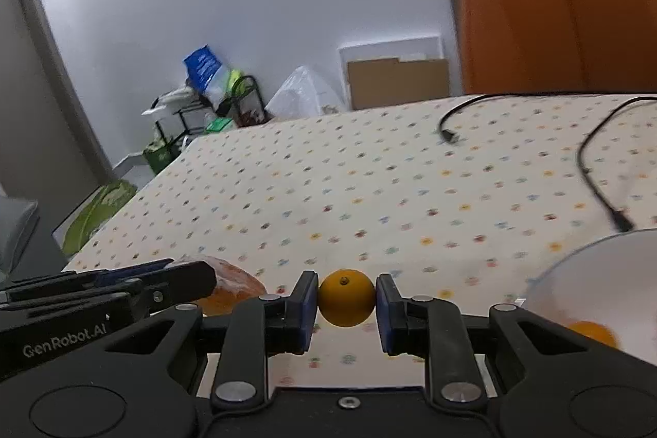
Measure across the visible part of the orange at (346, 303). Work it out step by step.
True span: about 2.0 cm
Edges: (346, 269), (346, 327)
Apparent span = 327 - 269 = 58 px
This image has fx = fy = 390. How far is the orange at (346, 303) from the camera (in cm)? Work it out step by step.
Distance from the camera = focal length * true span / apparent span = 390 * 2.0 / 58 = 13.4 cm
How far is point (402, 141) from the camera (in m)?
0.39
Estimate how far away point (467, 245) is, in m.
0.25
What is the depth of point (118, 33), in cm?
188.3
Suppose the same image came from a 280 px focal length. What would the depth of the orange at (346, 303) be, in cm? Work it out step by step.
Distance from the camera = focal length * true span / apparent span = 280 * 2.0 / 58 = 9.7 cm
